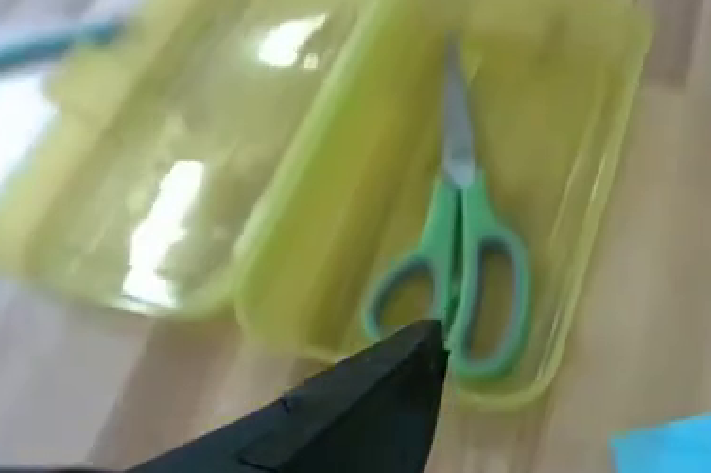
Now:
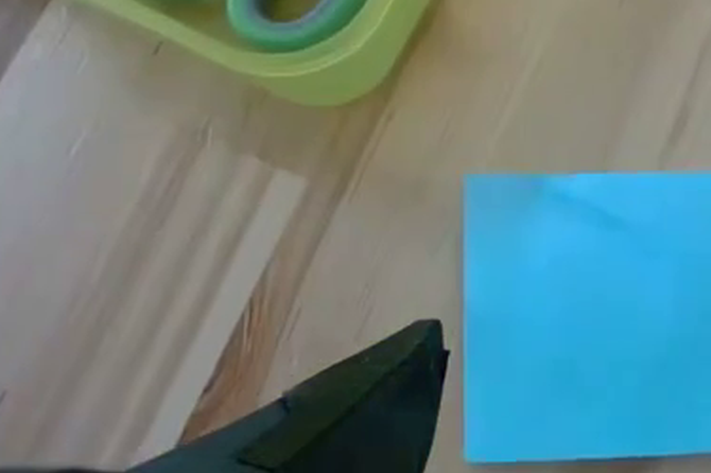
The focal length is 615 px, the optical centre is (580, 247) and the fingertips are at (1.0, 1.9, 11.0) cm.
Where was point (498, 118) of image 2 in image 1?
[621, 395]
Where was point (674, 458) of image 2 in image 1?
out of view
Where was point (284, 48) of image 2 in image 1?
[486, 379]
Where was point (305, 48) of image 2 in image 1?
[502, 378]
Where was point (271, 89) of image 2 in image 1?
[479, 406]
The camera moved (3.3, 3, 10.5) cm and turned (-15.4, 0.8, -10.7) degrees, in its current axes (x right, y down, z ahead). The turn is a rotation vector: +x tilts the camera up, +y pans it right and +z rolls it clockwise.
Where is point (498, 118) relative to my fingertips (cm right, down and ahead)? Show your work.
Match in image 1: (621, 395)
Lens distortion: small
Corrected for the turn = (621, 395) rotated by (15.4, -0.8, 10.7) degrees = (599, 232)
Parallax in y = 232 - 118 = 114 px
Pixels from centre = 232 - 247 = -15 px
Depth = (focal length * move down - pixels from centre * move ahead) / parallax = (615 * 3 - (-15) * 10.5) / 114 = (1845 - (-157.5)) / 114 = 2002.5 / 114 = 17.6 cm
Right of the camera = (x - centre x) * depth / focal length = (498 - 580) * 17.6 / 615 = -2.3 cm
Down from the camera = (y - centre y) * depth / focal length = (118 - 247) * 17.6 / 615 = -3.7 cm
From the fingertips = (right, down, depth) - fingertips = (-2.3, -3.7, 17.6) - (1.0, 1.9, 11.0) = (-3.3, -5.6, 6.6) cm
Would the fingertips close on that exact spot? no
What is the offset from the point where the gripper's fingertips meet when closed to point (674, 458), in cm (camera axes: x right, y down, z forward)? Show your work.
Match in image 1: out of view, so can't triangulate
Depth ≈ 17.1 cm
Right of the camera = (x - centre x) * depth / focal length = (674 - 580) * 17.1 / 615 = 2.6 cm
Down from the camera = (y - centre y) * depth / focal length = (458 - 247) * 17.1 / 615 = 5.9 cm
From the fingertips = (right, down, depth) - fingertips = (2.6, 5.9, 17.1) - (1.0, 1.9, 11.0) = (1.6, 4.0, 6.1) cm
Would the fingertips close on that exact spot? no
